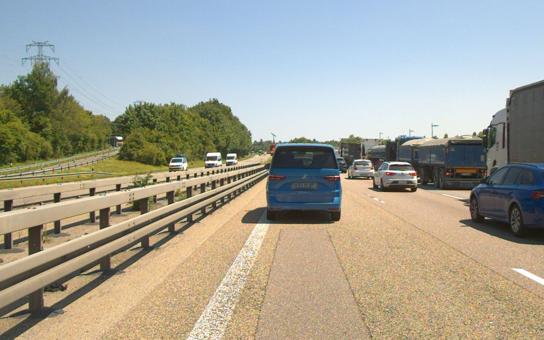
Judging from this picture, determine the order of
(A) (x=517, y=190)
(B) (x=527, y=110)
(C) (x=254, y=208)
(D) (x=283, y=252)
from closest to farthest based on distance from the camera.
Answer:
(D) (x=283, y=252), (A) (x=517, y=190), (C) (x=254, y=208), (B) (x=527, y=110)

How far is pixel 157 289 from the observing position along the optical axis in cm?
676

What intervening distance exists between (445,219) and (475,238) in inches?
138

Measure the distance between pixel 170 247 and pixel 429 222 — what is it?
6.72 meters

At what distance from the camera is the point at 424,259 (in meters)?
8.65

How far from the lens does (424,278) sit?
286 inches

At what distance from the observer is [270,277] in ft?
24.1

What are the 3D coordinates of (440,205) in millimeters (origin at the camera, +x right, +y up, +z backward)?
(5613, -1146, -18624)

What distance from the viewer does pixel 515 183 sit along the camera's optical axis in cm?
1193

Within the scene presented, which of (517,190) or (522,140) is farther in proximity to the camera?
(522,140)

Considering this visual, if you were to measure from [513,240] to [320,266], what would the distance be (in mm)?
4732

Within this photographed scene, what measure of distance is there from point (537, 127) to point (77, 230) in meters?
14.1

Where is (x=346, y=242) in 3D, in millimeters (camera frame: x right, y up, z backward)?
(1388, -1284, -10522)

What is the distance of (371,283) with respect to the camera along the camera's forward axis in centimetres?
695

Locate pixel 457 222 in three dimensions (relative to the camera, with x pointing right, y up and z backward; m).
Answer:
(4.55, -1.24, -13.65)

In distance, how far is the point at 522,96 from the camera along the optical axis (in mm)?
19032

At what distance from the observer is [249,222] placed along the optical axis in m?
13.4

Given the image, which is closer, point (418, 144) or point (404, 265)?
point (404, 265)

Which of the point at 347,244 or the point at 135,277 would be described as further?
the point at 347,244

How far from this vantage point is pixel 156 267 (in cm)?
808

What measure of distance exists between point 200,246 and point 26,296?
538cm

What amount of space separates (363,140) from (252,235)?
59671mm

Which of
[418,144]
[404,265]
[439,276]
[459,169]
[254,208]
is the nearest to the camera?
[439,276]
